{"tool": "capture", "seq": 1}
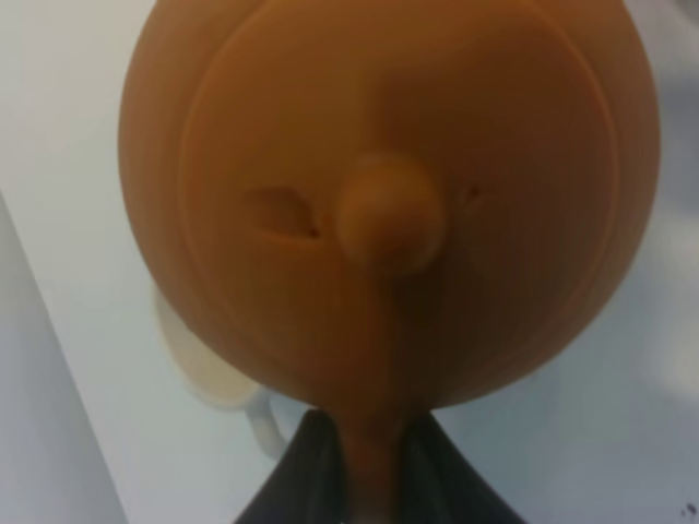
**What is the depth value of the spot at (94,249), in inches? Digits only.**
10.6

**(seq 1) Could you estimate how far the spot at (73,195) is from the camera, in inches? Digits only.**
10.6

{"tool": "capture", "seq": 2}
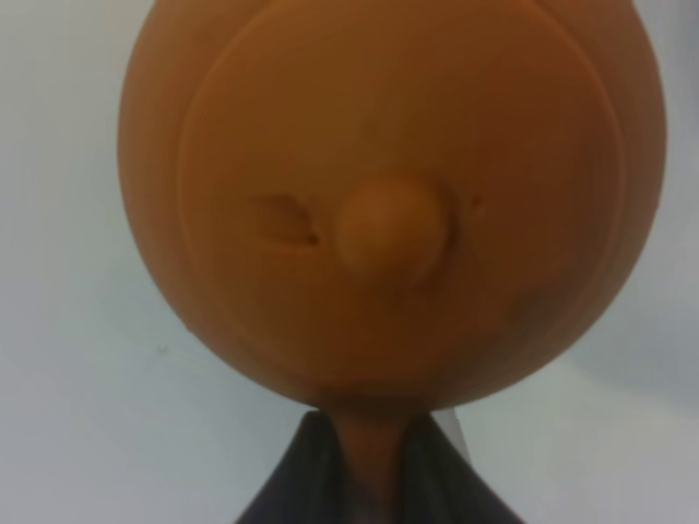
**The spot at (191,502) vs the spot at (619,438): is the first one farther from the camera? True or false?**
true

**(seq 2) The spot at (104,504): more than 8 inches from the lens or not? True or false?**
true

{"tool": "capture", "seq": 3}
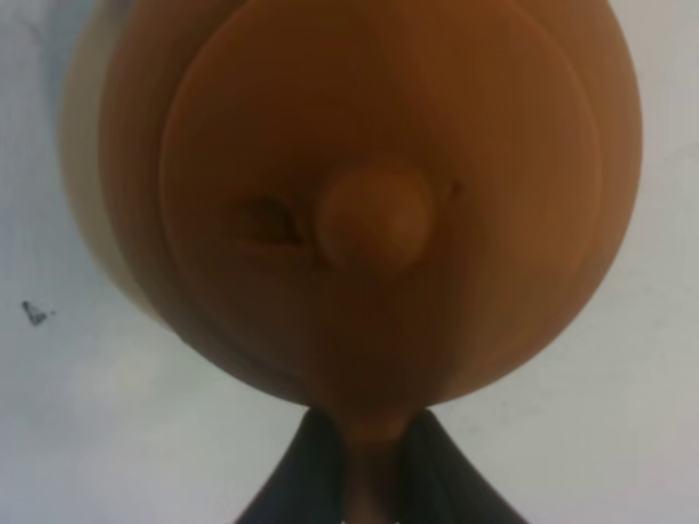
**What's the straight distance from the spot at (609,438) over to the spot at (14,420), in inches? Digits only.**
7.5

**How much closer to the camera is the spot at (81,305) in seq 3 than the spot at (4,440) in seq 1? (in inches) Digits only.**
4.3

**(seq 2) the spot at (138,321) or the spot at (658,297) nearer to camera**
spot at (658,297)

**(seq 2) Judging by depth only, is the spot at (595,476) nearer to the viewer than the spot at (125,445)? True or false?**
true

